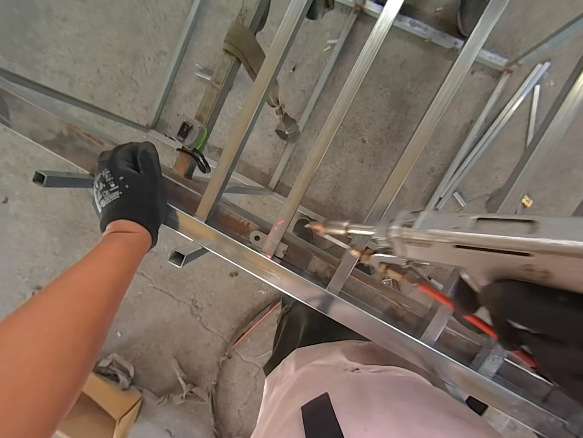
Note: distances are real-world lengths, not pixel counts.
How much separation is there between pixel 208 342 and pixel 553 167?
1.952 m

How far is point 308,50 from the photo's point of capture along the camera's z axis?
1.208 metres

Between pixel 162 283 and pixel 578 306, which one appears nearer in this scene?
pixel 578 306

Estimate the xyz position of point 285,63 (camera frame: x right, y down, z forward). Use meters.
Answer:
(-0.028, -0.769, 1.216)

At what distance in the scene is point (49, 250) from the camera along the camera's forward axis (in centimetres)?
161.2

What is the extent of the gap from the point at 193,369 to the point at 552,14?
249.4cm

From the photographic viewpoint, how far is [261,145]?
4.189ft

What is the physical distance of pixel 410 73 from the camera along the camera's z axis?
115.3 cm

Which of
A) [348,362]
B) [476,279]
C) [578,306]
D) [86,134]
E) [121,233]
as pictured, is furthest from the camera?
[86,134]

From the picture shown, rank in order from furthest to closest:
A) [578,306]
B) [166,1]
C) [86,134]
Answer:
1. [166,1]
2. [86,134]
3. [578,306]

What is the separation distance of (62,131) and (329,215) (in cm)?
103.1

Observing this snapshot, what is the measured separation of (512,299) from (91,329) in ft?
1.207

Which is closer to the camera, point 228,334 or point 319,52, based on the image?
point 319,52

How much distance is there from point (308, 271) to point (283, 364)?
9.54 inches

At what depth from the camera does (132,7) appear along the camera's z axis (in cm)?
130.9

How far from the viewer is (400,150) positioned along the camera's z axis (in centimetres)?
118.9

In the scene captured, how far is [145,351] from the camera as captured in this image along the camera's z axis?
1.528 m

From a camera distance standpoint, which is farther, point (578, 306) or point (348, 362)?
point (348, 362)

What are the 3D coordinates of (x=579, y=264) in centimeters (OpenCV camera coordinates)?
(16.1, 2.5, 13.7)

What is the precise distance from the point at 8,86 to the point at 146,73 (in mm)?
1120

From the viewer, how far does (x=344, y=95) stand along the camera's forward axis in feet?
1.043

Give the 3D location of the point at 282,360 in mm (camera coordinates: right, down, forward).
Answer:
(-19, 288, 498)

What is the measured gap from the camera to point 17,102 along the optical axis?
0.422 meters
